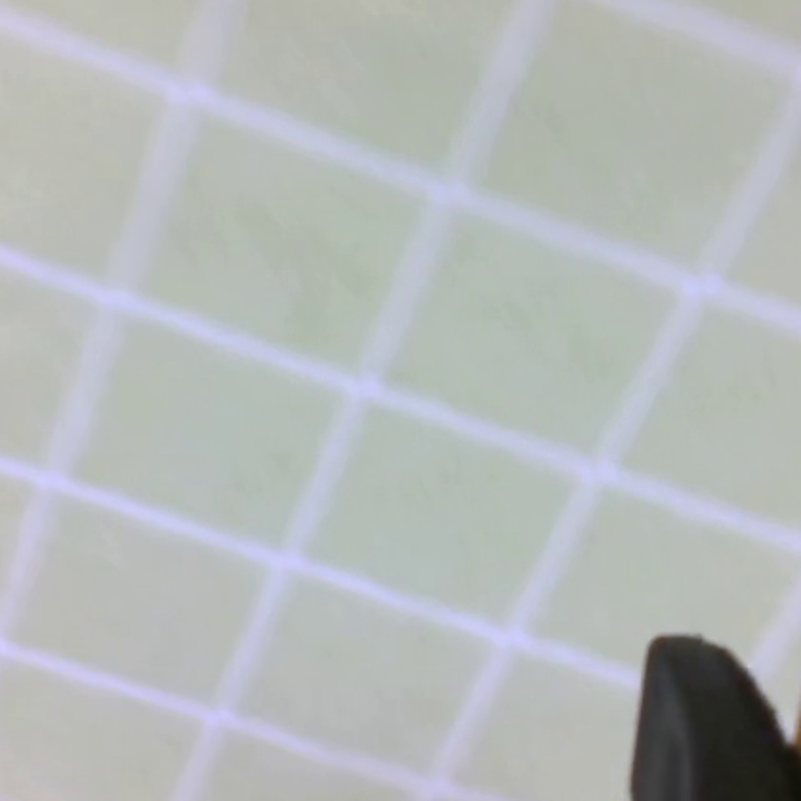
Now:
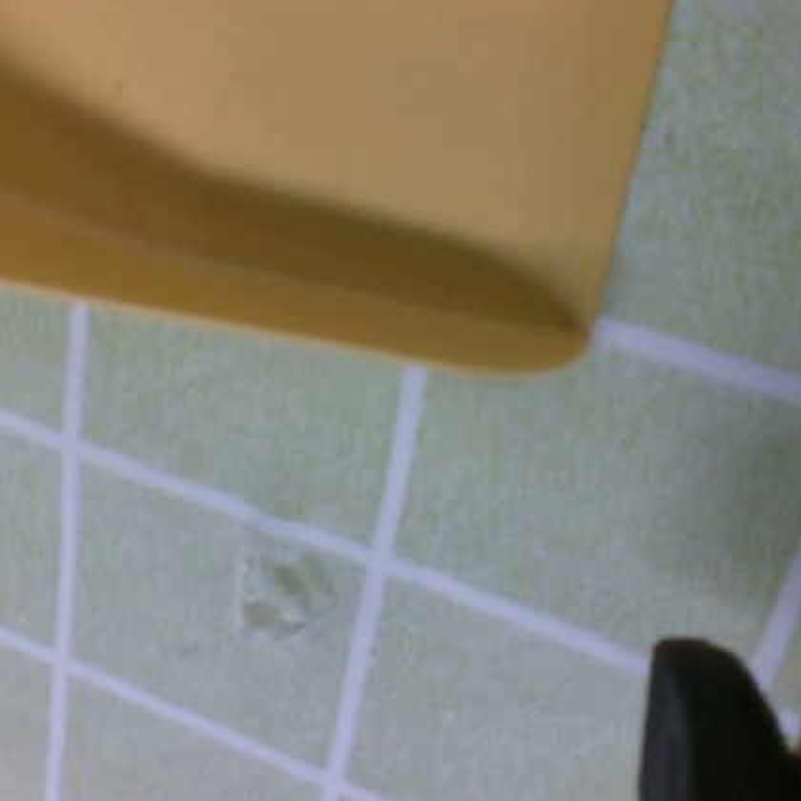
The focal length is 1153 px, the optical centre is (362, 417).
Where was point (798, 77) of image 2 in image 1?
out of view
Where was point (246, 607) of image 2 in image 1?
out of view
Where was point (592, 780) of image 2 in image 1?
out of view
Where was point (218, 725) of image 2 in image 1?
out of view
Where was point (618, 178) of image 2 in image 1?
out of view
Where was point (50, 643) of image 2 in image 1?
out of view
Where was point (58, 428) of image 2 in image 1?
out of view
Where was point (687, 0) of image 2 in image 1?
out of view
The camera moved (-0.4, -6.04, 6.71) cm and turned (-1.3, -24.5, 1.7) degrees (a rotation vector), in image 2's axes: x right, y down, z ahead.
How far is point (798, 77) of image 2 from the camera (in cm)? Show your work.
Same point in image 1: out of view, so can't triangulate
Depth ≈ 10.7 cm
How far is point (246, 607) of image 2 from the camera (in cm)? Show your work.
Same point in image 1: out of view, so can't triangulate
Depth ≈ 16.1 cm
